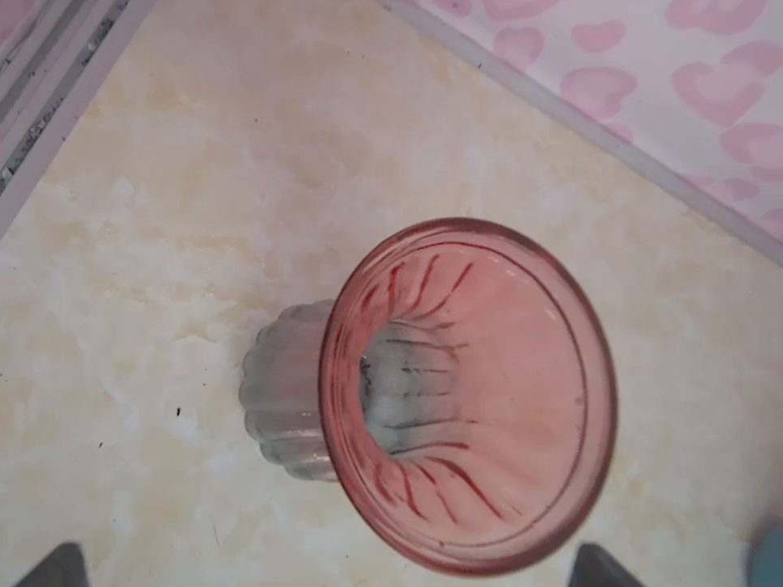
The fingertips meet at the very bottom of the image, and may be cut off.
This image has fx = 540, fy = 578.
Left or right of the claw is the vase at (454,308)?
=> right
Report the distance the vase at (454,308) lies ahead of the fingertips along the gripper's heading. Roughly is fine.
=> 11 centimetres
